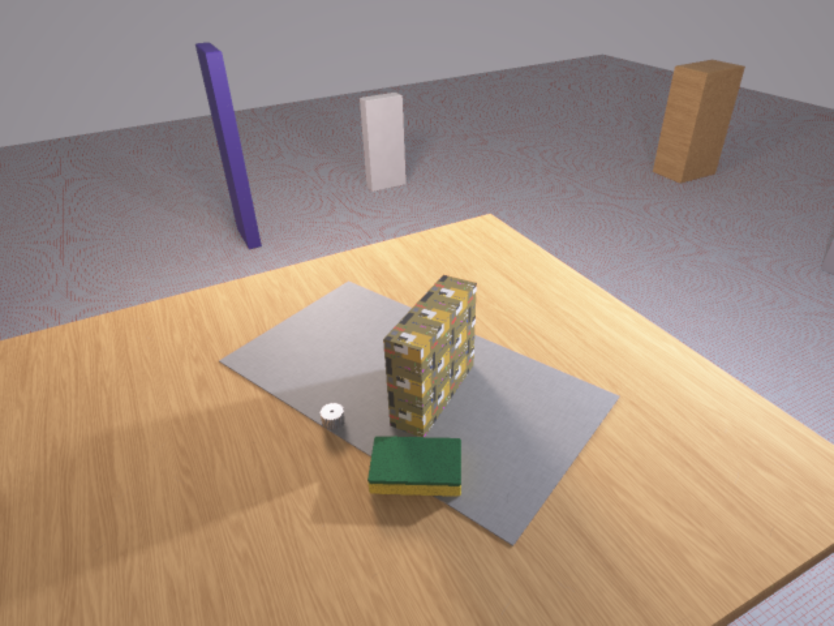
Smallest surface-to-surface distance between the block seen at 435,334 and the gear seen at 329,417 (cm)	7 centimeters
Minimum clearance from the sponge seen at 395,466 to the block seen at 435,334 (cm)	2 centimeters
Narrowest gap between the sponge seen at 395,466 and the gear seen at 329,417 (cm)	7 centimeters
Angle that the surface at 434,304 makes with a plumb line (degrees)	90 degrees
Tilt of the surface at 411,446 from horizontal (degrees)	0 degrees
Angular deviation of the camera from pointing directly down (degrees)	55 degrees
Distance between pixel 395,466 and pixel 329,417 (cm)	13 centimeters
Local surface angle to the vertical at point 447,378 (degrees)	0 degrees
